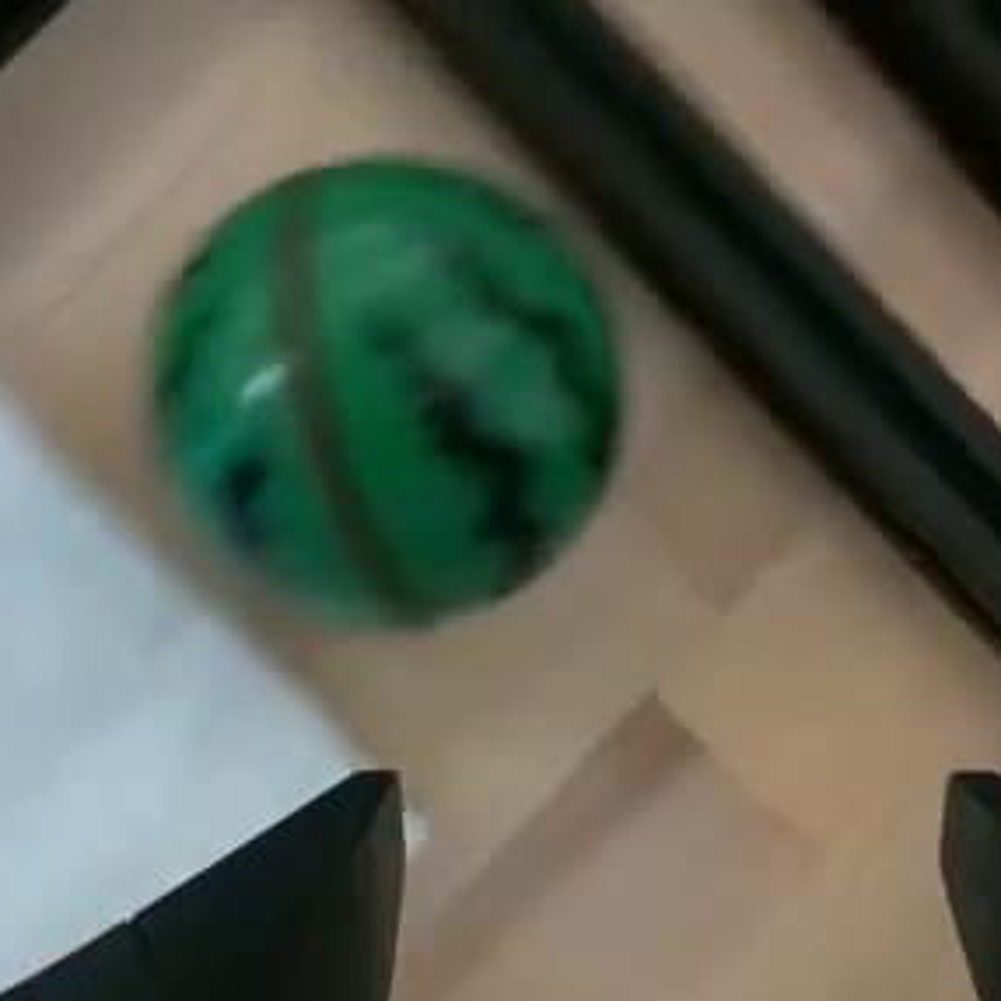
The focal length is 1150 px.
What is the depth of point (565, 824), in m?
0.195
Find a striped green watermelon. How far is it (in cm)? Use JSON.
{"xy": [386, 348], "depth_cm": 13.4}
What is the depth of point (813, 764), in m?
0.201
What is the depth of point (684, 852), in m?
0.198
